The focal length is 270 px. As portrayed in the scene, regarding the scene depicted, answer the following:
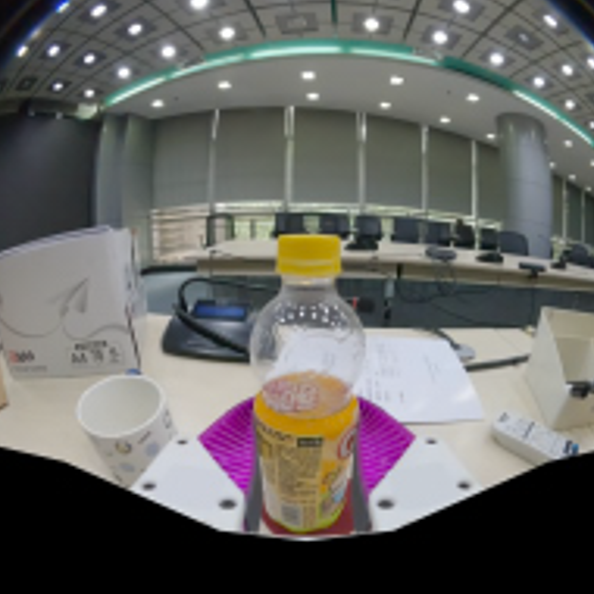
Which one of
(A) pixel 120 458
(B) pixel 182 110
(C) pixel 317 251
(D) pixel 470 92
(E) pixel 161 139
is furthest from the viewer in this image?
(E) pixel 161 139

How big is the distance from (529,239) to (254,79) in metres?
4.744

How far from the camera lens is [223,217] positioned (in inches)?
182.55

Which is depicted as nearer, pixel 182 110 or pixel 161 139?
pixel 182 110

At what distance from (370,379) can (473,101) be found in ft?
15.238

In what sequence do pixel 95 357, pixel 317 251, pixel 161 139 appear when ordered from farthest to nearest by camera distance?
1. pixel 161 139
2. pixel 95 357
3. pixel 317 251

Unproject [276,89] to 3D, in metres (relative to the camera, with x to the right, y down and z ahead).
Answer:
(-0.352, -3.242, 3.338)

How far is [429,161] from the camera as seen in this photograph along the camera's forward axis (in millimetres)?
4540

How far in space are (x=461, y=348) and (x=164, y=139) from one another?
5696 millimetres

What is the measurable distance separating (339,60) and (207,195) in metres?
3.276

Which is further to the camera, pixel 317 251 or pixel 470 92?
pixel 470 92

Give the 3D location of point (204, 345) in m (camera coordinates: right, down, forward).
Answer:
(-0.155, 0.081, 0.437)

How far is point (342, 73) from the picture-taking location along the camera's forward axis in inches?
107.65

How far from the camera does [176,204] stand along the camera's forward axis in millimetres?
4621

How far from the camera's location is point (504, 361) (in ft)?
1.199

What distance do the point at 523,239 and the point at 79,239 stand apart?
375.3cm

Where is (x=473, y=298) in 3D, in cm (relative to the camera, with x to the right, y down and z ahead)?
(113.1, 1.4, 149.0)

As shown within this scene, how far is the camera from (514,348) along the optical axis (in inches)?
16.54

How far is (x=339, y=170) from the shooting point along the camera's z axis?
4609 mm

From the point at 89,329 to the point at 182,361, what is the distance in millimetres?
169

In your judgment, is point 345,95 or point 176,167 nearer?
point 345,95

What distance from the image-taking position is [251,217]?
15.621 ft

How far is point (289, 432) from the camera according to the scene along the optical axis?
104 millimetres
